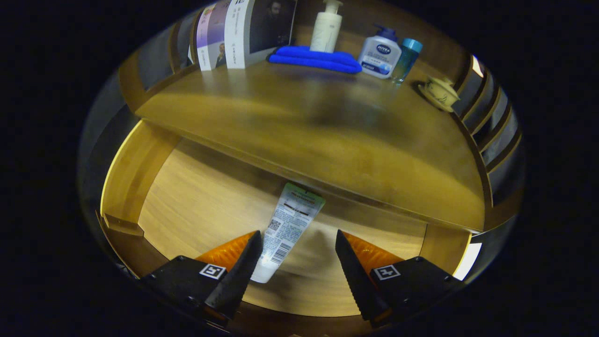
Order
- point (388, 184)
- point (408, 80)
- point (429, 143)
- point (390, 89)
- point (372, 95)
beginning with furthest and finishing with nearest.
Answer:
point (408, 80)
point (390, 89)
point (372, 95)
point (429, 143)
point (388, 184)

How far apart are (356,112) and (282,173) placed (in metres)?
0.089

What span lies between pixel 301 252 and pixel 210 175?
0.593 feet

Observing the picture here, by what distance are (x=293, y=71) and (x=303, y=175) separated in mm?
163

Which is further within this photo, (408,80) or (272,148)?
(408,80)

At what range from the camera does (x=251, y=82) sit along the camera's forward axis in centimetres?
13.1

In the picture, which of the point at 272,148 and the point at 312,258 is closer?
the point at 272,148

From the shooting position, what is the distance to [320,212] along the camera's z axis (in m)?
0.197

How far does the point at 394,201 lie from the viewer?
81mm

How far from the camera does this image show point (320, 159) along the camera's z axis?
9.1 cm

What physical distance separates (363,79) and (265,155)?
0.629ft

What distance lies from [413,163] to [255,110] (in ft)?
0.441

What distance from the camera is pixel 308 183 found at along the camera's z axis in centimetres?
9.0

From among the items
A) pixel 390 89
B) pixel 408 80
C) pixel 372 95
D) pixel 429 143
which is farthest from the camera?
pixel 408 80

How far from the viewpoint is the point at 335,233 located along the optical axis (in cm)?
18.4

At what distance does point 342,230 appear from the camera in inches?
7.38

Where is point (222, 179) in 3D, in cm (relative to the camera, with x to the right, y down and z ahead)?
(-11.8, 0.8, 20.3)

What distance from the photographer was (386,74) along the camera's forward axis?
0.552ft

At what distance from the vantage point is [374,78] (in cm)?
17.1

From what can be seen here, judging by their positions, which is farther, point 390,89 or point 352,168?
point 390,89

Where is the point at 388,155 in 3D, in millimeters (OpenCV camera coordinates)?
(61, -16, 98)

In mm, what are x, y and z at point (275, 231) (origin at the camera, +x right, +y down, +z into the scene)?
(-33, 80, 172)

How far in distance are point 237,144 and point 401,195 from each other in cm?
11.3
